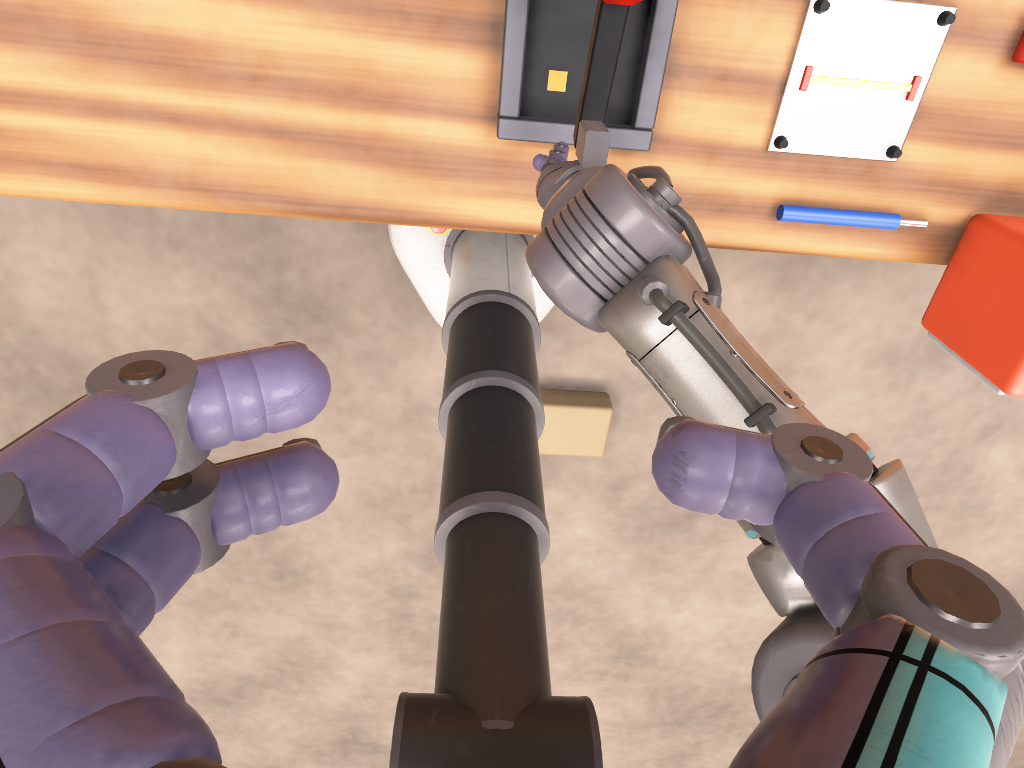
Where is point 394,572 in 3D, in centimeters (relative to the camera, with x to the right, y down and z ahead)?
(-39.2, 62.9, 213.7)

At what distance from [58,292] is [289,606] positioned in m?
1.233

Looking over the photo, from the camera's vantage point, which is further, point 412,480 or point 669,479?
point 412,480

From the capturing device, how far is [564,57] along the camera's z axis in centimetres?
55.3

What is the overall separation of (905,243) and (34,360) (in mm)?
1935

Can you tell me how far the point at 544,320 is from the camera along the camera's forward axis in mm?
1648

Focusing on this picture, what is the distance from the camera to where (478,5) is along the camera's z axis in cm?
53.8

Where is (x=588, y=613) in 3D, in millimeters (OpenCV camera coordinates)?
(273, 818, 2280)

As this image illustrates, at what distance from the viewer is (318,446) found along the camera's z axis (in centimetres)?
8.9

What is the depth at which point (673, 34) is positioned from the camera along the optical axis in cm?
55.4

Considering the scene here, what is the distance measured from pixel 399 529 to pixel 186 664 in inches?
42.52

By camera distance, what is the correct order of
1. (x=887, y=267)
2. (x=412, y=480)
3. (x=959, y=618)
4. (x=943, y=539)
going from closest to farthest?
(x=959, y=618), (x=887, y=267), (x=412, y=480), (x=943, y=539)

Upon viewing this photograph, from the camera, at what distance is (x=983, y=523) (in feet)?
6.869

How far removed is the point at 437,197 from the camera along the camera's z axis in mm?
623

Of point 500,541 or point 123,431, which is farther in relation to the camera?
point 500,541

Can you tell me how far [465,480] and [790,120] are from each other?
1.498ft

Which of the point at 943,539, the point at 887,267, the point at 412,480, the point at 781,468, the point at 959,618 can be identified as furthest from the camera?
the point at 943,539

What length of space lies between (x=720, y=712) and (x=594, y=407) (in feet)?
5.669

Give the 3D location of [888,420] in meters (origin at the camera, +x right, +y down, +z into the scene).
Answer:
(1.091, 0.106, 1.855)

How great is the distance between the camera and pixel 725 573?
218.8 centimetres

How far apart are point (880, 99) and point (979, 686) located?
26.31 inches

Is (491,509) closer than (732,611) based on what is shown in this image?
Yes

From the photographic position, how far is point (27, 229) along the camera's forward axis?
1483 mm
